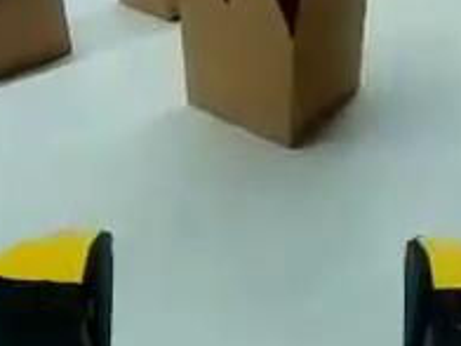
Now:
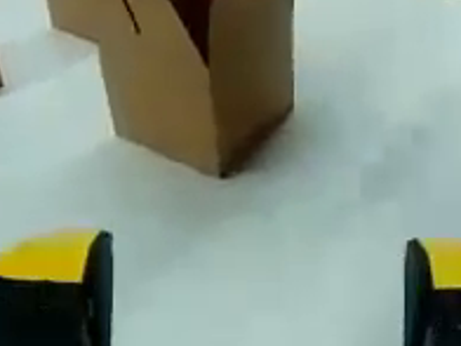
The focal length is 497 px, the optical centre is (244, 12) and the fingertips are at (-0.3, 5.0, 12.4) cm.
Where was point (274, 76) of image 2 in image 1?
[346, 56]
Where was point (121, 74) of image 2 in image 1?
[200, 43]
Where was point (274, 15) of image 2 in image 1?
out of view
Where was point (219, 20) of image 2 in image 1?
out of view
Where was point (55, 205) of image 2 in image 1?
[119, 169]
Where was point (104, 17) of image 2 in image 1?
out of view
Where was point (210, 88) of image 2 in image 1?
[292, 59]
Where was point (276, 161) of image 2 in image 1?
[344, 136]
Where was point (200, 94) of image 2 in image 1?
[282, 64]
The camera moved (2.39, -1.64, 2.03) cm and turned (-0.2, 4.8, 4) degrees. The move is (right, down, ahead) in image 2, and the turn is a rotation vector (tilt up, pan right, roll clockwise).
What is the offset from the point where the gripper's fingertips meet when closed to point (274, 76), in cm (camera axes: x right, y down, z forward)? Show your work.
Same point in image 1: (346, 56)
Lens distortion: small
Corrected for the turn = (346, 56) rotated by (0.2, -4.8, -4) degrees = (306, 48)
Parallax in x = 306 - 274 = 32 px
Pixels from centre = 306 - 244 = 62 px
Depth = (focal length * move right - pixels from centre * move ahead) / parallax = (497 * 2.39 - 62 * 2.03) / 32 = (1187.83 - 125.86) / 32 = 1061.97 / 32 = 33.2 cm
Right of the camera = (x - centre x) * depth / focal length = (274 - 244) * 33.2 / 497 = 2.0 cm
Down from the camera = (y - centre y) * depth / focal length = (76 - 12) * 33.2 / 497 = 4.3 cm
Offset = (right, down, depth) - fingertips = (2.0, 4.3, 33.2) - (-0.3, 5.0, 12.4) = (2.3, -0.7, 20.8) cm
Between the fingers? no
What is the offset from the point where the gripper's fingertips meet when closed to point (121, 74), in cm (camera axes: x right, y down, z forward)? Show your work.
Same point in image 1: (200, 43)
Lens distortion: too large to triangulate
Estimated depth: about 31.1 cm
Right of the camera: about -7.9 cm
Down from the camera: about 4.0 cm
Offset = (right, down, depth) - fingertips = (-7.9, 4.0, 31.1) - (-0.3, 5.0, 12.4) = (-7.6, -1.0, 18.7) cm
Between the fingers? no
